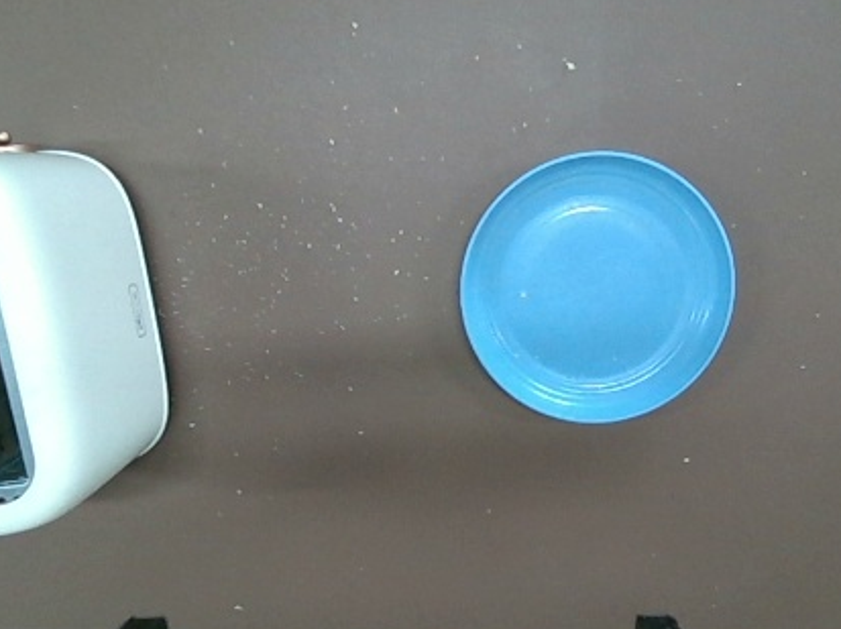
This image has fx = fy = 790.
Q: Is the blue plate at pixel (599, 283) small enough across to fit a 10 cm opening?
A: No.
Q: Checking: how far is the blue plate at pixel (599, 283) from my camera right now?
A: Depth: 58.4 cm.
